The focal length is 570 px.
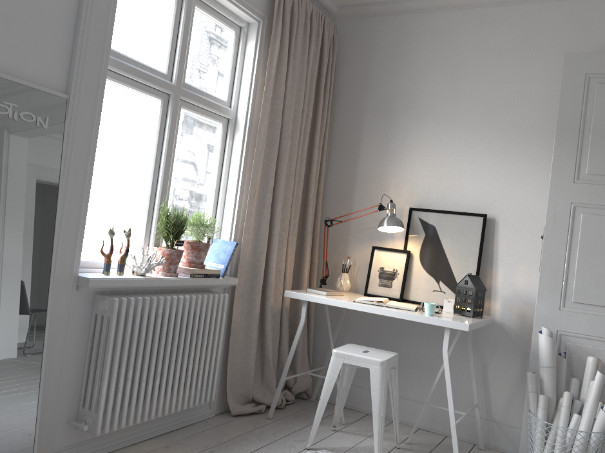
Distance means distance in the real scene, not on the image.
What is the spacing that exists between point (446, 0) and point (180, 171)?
208cm

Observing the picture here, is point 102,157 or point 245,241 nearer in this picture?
point 102,157

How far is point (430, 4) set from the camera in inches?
149

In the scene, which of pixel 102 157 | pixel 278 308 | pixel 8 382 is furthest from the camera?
pixel 278 308

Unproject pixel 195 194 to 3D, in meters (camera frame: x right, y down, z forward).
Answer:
(-0.61, -0.19, 3.25)

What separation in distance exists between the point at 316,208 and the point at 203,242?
3.69ft

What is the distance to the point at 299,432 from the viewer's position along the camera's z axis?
3.27 meters

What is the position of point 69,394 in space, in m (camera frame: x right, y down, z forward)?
(-1.01, 0.73, 2.47)

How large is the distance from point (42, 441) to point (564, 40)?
3.47 meters

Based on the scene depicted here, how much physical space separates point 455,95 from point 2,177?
8.99ft

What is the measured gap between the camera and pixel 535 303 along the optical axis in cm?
338

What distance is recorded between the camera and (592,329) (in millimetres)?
3130

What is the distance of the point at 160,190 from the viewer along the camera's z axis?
115 inches

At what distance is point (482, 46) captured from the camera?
3.65m

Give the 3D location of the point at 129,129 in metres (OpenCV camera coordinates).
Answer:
(-0.84, -0.47, 2.76)

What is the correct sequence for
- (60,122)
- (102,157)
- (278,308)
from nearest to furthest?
(60,122) → (102,157) → (278,308)

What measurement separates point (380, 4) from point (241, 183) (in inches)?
65.3

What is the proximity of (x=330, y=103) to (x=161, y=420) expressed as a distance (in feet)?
7.68

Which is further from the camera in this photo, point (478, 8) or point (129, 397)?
point (478, 8)

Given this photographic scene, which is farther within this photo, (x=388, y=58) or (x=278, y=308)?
(x=388, y=58)

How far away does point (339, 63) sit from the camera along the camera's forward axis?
4.14 m

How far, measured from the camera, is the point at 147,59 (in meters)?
2.82

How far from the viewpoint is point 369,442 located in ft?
10.7
